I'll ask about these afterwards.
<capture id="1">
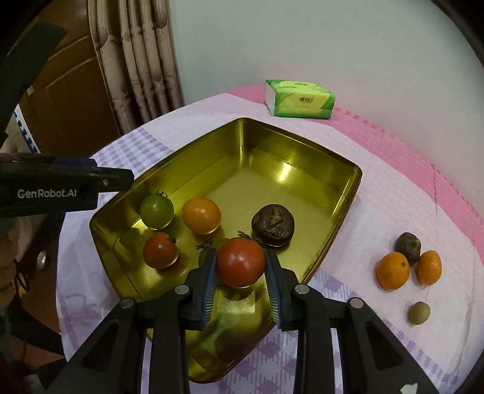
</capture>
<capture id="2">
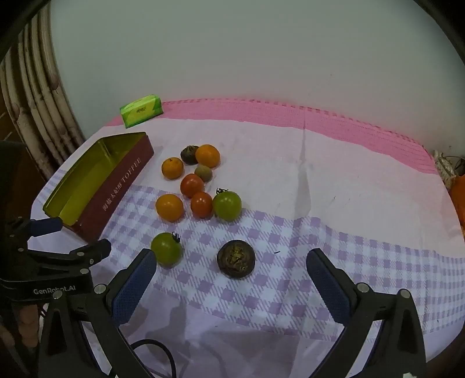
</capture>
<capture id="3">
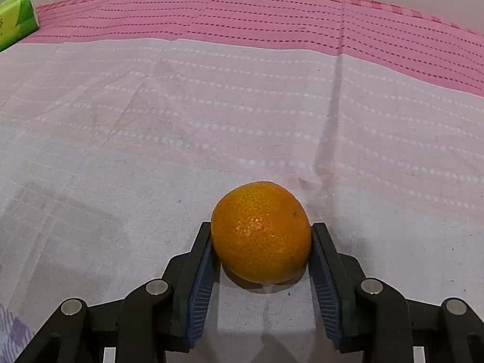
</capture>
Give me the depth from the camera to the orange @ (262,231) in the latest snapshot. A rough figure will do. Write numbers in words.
ninety-five millimetres
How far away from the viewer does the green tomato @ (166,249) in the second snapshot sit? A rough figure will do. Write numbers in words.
one hundred seventy-two millimetres
